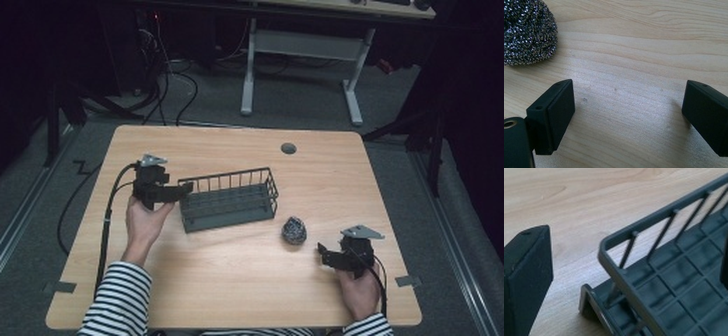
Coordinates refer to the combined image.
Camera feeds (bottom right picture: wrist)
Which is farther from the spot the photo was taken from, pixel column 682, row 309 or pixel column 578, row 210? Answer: pixel column 578, row 210
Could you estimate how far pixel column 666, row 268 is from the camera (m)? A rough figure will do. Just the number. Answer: 0.22
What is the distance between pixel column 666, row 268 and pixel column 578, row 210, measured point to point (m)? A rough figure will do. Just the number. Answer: 0.10
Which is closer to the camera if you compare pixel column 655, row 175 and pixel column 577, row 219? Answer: pixel column 577, row 219
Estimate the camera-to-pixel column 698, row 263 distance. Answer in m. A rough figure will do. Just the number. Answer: 0.23
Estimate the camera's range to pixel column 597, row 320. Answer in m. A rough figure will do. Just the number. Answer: 0.20
